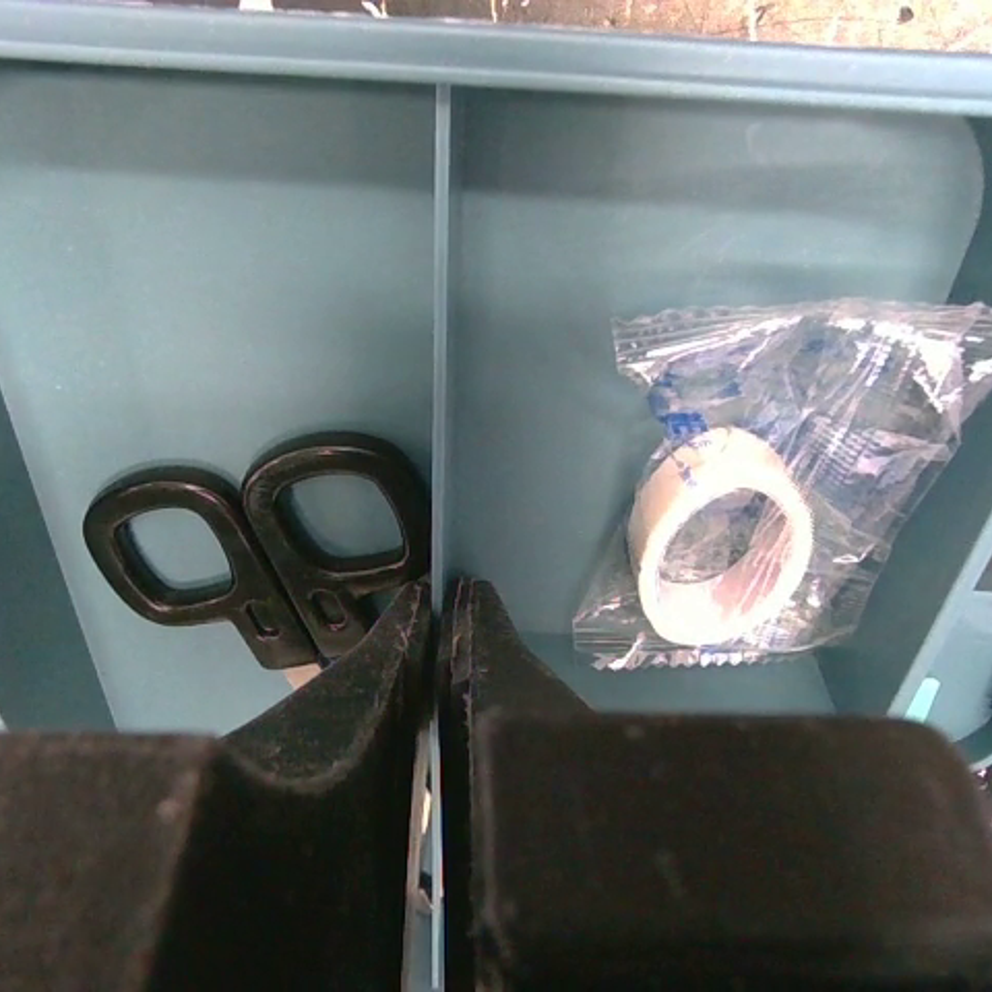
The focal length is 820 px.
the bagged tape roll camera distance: 5.6 inches
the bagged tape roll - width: 1.2 inches
